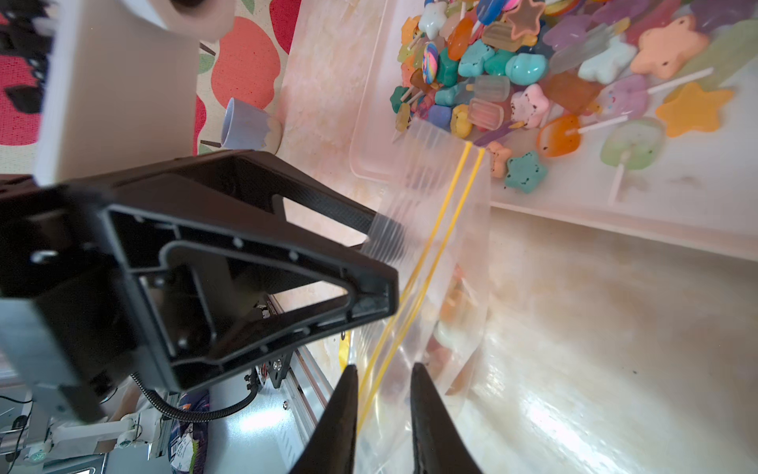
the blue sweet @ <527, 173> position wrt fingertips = 0.086 m right, then 0.045 m up, then 0.093 m forward
